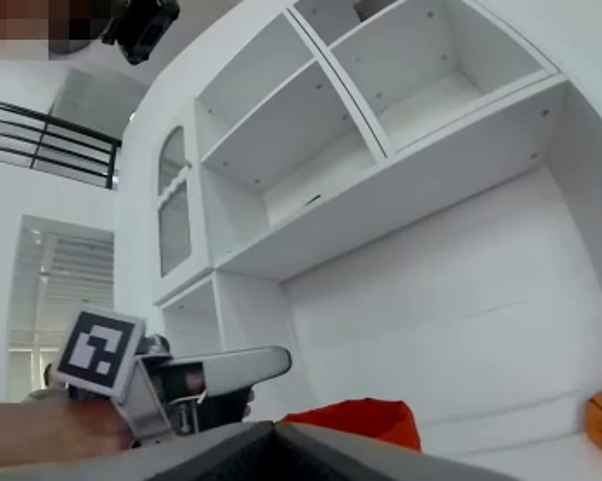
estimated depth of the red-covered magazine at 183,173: red-covered magazine not visible
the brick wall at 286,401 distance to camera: no brick wall in this image
container visible: Y
